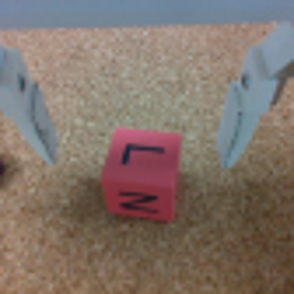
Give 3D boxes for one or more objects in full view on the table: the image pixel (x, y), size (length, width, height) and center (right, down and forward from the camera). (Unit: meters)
- red letter cube: [141, 169]; [0.036, 0.034, 0.034]; [-0.001, 0.015, 0.194] m

